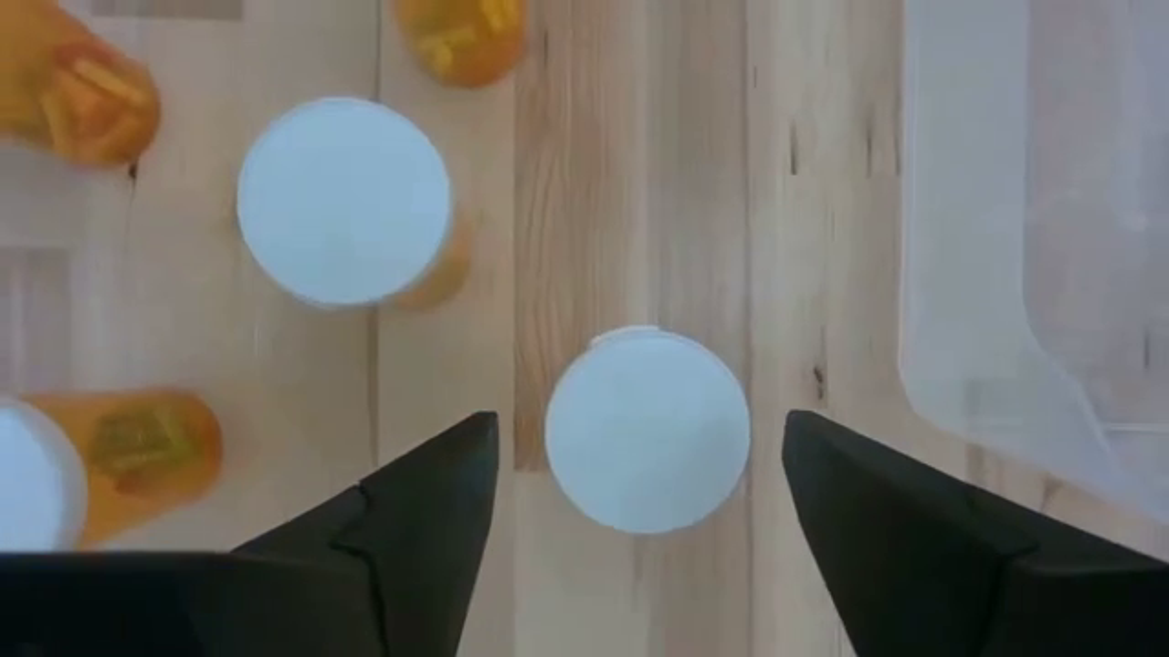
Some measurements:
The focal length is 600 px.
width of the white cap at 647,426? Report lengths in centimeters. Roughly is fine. 4
